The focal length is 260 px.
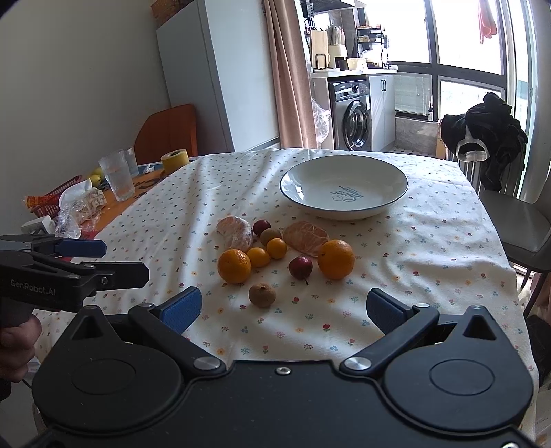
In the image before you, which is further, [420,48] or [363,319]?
[420,48]

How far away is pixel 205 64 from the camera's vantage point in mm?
993

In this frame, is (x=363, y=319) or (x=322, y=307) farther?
(x=322, y=307)

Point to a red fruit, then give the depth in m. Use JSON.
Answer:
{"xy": [300, 267], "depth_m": 0.282}

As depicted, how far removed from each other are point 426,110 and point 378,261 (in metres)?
2.83

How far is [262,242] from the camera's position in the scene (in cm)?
34.3

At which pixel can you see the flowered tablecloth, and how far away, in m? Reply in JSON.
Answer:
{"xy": [430, 248], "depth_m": 0.292}

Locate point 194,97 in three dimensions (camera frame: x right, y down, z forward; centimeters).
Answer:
(-45.9, -67.8, 116.0)

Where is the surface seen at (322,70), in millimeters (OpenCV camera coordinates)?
(274, -1100, 1545)

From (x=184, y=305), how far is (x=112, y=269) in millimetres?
82

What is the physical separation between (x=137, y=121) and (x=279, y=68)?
871mm

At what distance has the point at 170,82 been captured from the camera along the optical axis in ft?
4.04

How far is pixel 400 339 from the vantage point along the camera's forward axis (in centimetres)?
6.6

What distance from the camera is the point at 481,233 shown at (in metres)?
0.29

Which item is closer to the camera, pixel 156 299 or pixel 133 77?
pixel 156 299

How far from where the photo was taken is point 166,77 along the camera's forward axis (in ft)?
4.02

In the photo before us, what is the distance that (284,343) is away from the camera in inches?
8.79

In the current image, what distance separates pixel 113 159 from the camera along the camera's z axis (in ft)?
1.77

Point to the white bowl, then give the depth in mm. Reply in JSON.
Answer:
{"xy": [395, 179], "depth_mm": 398}

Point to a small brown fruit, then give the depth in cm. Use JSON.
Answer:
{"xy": [262, 295], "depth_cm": 25.4}

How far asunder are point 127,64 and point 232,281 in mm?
1506
